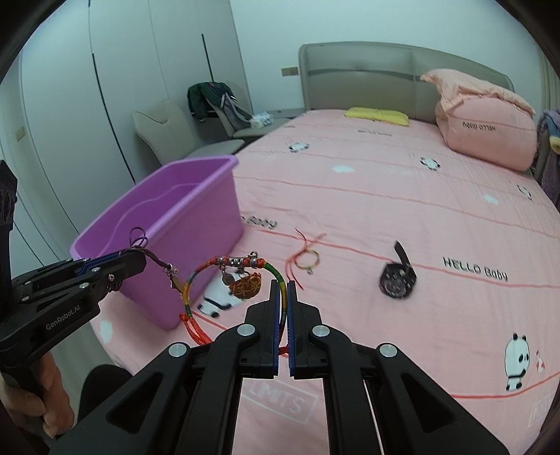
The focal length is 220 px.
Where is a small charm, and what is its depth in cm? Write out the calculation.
Pixel: (245, 288)
Endpoints: (232, 294), (261, 281)
Size in pixels = sqrt((261 - 232)^2 + (294 - 281)^2) = 32 px
Physical size: about 2.1 cm
Distance from the camera = focal length * physical size / size in pixels = 220 * 2.1 / 32 = 14.4 cm
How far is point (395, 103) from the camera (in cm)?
122.6
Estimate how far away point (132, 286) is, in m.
0.236
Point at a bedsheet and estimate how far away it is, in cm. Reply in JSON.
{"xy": [319, 176], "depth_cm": 68.4}
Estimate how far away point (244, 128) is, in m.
1.480
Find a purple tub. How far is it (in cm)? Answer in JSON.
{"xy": [185, 207], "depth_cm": 29.5}
